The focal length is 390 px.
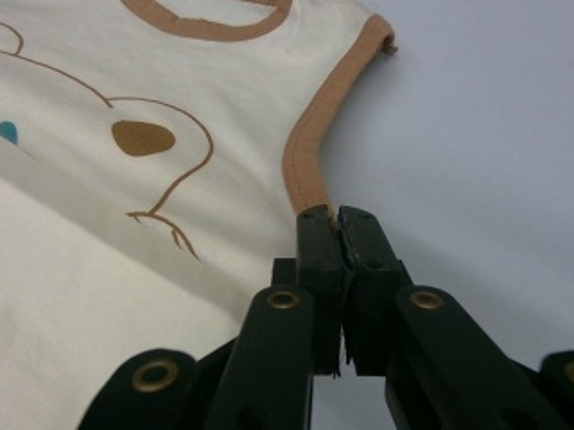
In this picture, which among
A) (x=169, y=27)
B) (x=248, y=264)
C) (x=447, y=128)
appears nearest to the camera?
(x=248, y=264)

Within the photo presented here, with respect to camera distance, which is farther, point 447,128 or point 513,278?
point 447,128

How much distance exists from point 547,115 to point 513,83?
21 mm

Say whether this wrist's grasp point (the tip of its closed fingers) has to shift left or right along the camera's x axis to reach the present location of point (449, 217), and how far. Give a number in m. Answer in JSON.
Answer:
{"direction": "right", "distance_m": 0.051}

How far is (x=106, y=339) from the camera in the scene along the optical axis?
14.2 centimetres

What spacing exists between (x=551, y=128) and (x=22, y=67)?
24.0 centimetres

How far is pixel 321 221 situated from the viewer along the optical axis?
10.0 cm

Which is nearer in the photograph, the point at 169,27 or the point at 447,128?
the point at 447,128

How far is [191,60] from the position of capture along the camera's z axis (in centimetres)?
18.9

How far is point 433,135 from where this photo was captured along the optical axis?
165 mm

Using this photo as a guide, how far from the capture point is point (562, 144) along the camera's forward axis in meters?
0.159

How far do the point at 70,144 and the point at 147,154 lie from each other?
3.3 cm

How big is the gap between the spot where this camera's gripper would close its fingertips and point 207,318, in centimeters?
5.0

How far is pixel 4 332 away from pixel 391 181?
0.522 feet

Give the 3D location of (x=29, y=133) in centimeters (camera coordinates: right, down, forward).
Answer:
(-11.1, -3.5, 17.0)

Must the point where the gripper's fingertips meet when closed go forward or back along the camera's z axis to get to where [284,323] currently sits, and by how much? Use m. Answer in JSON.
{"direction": "back", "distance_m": 0.045}

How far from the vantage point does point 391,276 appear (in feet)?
0.255

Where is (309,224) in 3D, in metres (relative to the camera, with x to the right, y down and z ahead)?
(0.006, 0.002, 0.098)

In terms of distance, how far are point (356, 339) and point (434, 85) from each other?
0.138 m

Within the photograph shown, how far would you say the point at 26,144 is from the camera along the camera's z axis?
0.170 metres

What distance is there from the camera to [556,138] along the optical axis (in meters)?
0.160

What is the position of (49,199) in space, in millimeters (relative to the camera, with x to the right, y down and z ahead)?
(-100, -6, 167)

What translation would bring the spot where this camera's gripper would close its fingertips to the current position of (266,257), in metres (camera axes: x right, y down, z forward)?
(-0.020, 0.006, 0.020)

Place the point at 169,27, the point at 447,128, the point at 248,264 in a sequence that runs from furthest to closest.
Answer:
1. the point at 169,27
2. the point at 447,128
3. the point at 248,264

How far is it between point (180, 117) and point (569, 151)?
0.167 metres

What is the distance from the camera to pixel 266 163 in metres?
0.160

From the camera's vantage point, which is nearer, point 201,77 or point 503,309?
point 503,309
